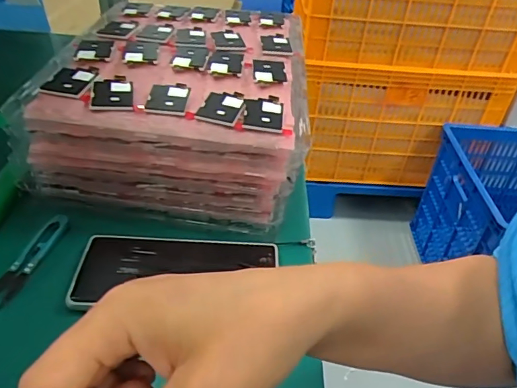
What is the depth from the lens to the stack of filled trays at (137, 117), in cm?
50.0
